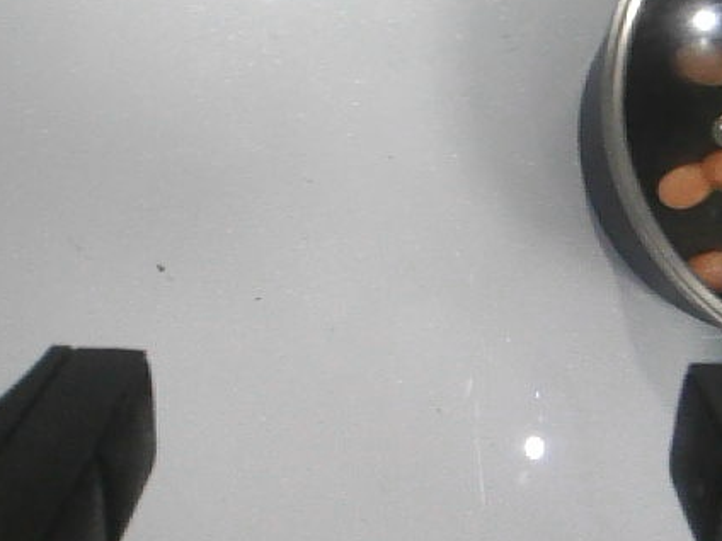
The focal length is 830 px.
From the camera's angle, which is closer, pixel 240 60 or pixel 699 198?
pixel 699 198

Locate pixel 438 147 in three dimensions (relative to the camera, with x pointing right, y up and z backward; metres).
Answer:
(0.033, 0.052, -0.349)

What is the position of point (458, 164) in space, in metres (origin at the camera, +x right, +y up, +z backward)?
(0.041, 0.045, -0.348)

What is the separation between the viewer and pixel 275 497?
353 mm

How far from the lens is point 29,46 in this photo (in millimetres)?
366

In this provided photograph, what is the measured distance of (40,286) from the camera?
36.4 centimetres

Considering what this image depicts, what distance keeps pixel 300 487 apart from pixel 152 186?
0.140 meters

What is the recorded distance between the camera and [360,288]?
0.352 meters

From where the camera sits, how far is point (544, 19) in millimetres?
345

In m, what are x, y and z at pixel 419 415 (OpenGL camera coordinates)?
(0.024, -0.060, -0.349)

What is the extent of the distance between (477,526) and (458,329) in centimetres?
8.0

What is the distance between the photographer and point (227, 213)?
1.173 ft

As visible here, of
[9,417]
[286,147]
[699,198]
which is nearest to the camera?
[9,417]

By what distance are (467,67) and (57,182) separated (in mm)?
181

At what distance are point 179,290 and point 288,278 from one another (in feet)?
0.151

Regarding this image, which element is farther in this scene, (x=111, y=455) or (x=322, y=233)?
(x=322, y=233)

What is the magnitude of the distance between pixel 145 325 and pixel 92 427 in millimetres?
273

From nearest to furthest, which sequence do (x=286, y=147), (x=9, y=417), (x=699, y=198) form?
(x=9, y=417)
(x=699, y=198)
(x=286, y=147)

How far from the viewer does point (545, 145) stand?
0.345 m

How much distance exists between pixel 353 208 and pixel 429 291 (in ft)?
0.157

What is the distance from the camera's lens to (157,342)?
0.360 meters

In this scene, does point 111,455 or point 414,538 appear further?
point 414,538

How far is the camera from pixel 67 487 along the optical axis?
85 mm
